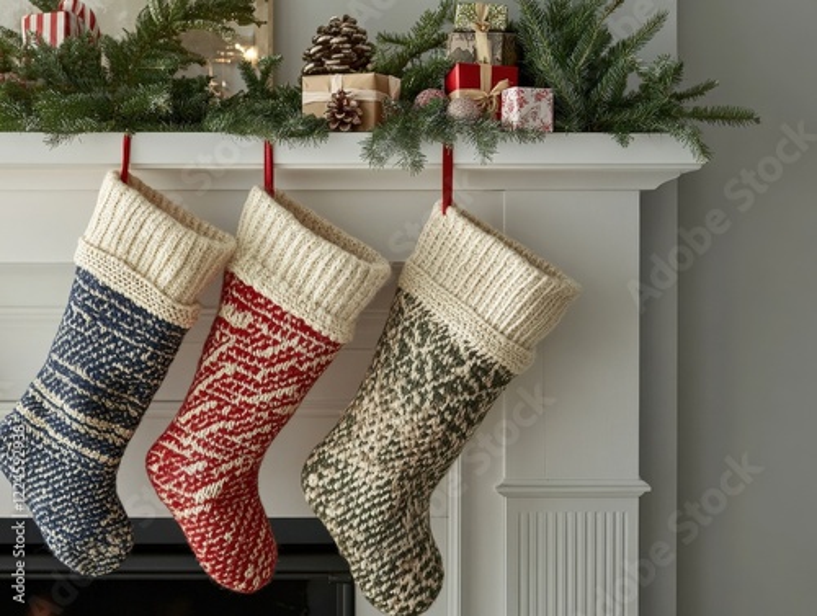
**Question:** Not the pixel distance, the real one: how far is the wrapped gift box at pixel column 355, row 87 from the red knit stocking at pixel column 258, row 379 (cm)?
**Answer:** About 35.5 centimetres apart.

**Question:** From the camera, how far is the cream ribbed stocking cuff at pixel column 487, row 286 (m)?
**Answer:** Looks like 1.530 metres.

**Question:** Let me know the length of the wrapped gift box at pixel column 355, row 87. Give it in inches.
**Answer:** Roughly 4.4 inches at its longest.

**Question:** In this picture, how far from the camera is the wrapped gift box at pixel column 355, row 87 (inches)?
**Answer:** 62.0 inches, roughly.

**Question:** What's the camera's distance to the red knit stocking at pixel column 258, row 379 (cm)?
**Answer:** Roughly 153.5 centimetres.

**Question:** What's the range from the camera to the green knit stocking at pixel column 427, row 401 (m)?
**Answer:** I'd estimate 1.535 metres.

